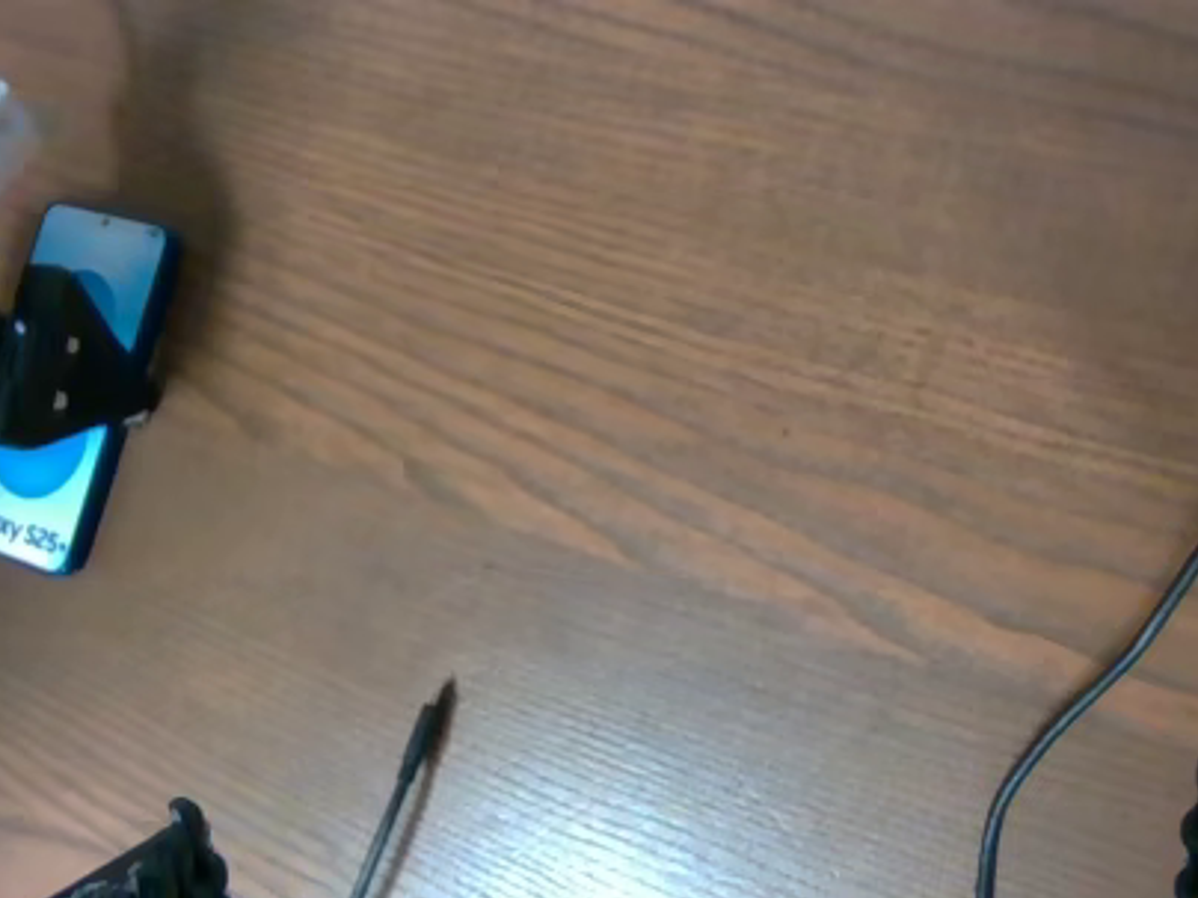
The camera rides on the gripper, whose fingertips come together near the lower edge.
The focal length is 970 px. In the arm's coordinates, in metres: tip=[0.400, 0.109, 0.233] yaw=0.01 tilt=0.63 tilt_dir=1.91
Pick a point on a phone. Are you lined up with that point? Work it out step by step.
Phone: at (31, 490)
Going straight down, the gripper lands at: (846, 744)
Gap right in the picture: about -0.338 m
Gap up in the picture: about 0.099 m
Picture right, in the arm's axes = (cos(yaw), sin(yaw)) = (cos(0.01), sin(0.01)) = (1.000, 0.010)
Picture up, in the arm's axes = (-sin(yaw), cos(yaw)) = (-0.010, 1.000)
Move = gap right * picture right + gap up * picture up = -0.338 * (1.000, 0.010) + 0.099 * (-0.010, 1.000) = (-0.339, 0.096) m
Target = tip + move = (0.400, 0.109) + (-0.339, 0.096) = (0.061, 0.205) m
Length of the move = sqrt((-0.339)^2 + 0.096^2) = 0.352 m
Lined up (within 0.02 m)? 0.352 >= 0.02, so no
